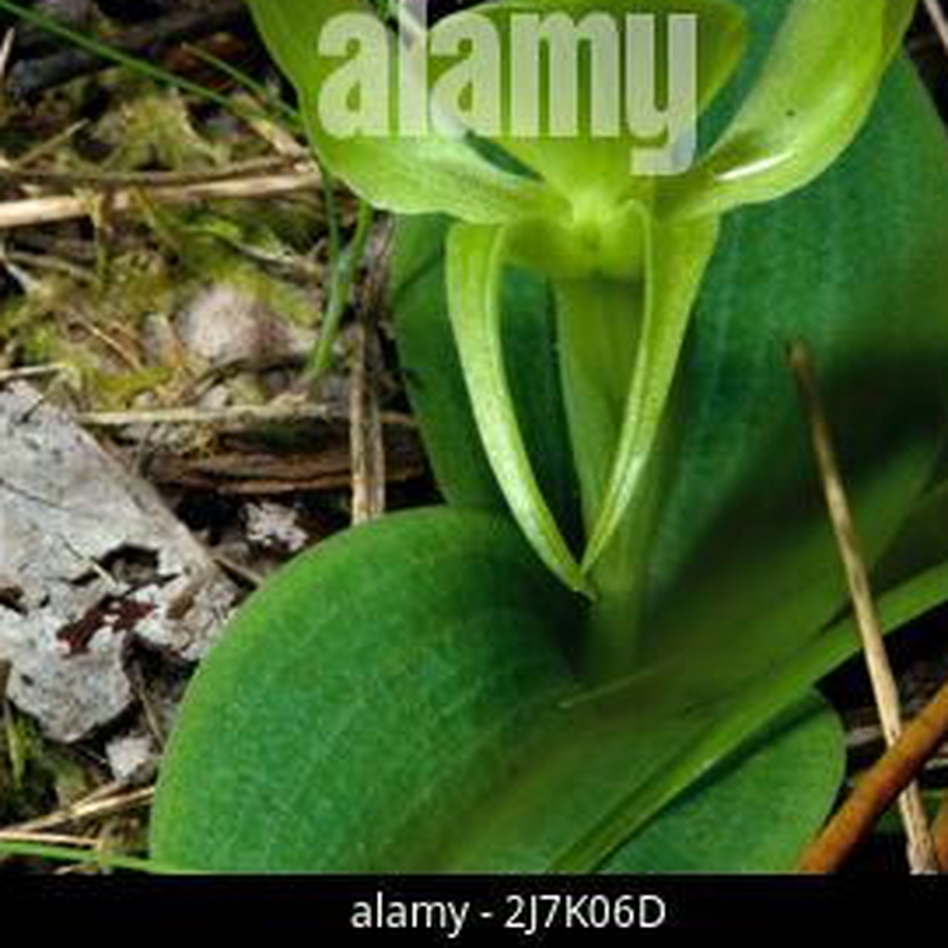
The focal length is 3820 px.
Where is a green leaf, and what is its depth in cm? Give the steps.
Location: (474, 725)
Opposite edges: (180, 718), (837, 739)
Span in the image = √((837 − 180)² + (739 − 718)²) = 657 px
True span ≈ 4.7 cm
Depth = focal length × true span ÷ span in the image = 3820 × 4.7 ÷ 657 = 27.3 cm
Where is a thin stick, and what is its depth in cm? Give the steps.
Location: (858, 596)
Opposite edges: (795, 344), (928, 869)
Span in the image = √((928 − 795)² + (869 − 344)²) = 542 px
True span ≈ 3.9 cm
Depth = focal length × true span ÷ span in the image = 3820 × 3.9 ÷ 542 = 27.5 cm
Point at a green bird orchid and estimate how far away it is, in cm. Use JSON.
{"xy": [620, 141], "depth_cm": 27.5}
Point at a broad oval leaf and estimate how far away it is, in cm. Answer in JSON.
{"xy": [746, 316], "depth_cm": 29.8}
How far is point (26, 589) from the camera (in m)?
0.30
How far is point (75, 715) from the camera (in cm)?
29.4
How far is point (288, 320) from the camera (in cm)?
31.8
